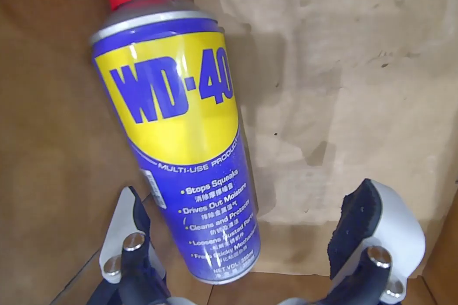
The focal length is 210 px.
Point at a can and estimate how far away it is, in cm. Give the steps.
Pixel: (178, 129)
Edge pixels: (123, 127), (237, 104)
Span in the image = √((237 − 123)² + (127 − 104)²) = 116 px
Physical span ≈ 5.6 cm
Distance from the camera = focal length × physical span ÷ span in the image = 210 × 5.6 ÷ 116 = 10.1 cm
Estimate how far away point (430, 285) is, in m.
0.183
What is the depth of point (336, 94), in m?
0.130
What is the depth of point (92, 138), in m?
0.098
